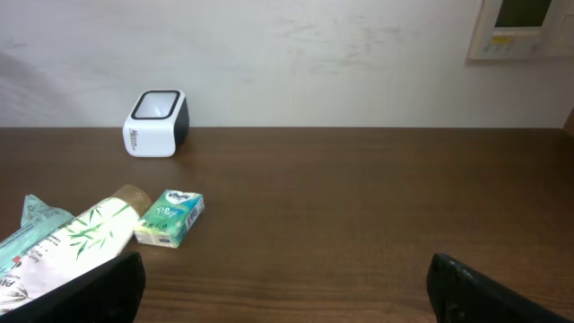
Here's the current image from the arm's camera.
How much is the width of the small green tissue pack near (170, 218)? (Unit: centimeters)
5.3 cm
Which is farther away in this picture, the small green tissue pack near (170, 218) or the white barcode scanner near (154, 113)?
the white barcode scanner
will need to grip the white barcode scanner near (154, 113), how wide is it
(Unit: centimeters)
11.2 cm
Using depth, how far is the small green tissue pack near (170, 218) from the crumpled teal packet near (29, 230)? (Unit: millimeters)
132 mm
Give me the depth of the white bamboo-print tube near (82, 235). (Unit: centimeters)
29.0 cm
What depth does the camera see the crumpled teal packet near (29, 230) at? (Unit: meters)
0.286 m
